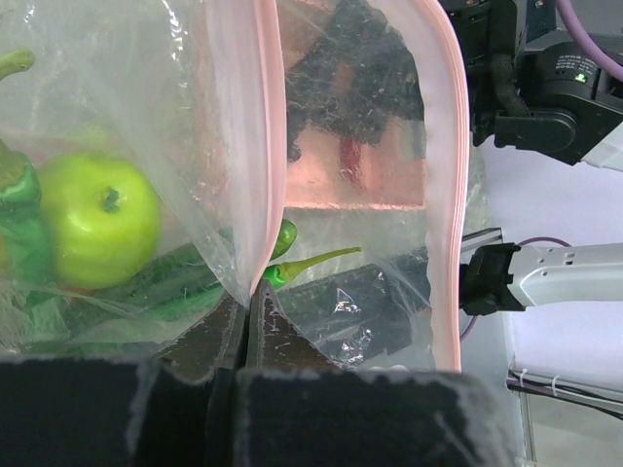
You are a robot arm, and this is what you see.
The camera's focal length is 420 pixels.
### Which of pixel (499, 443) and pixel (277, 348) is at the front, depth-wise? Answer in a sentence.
Of the two, pixel (499, 443) and pixel (277, 348), the one nearest the camera is pixel (499, 443).

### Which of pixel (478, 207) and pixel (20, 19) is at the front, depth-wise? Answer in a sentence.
Of the two, pixel (478, 207) and pixel (20, 19), the one nearest the camera is pixel (20, 19).

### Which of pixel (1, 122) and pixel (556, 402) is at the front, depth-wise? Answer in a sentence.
Of the two, pixel (1, 122) and pixel (556, 402), the one nearest the camera is pixel (1, 122).

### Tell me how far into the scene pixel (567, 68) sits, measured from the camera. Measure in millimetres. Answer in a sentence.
From where the picture was taken, pixel (567, 68) is about 327 mm away.

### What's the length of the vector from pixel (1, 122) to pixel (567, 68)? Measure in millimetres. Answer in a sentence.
The estimated distance from pixel (567, 68) to pixel (1, 122) is 425 mm.

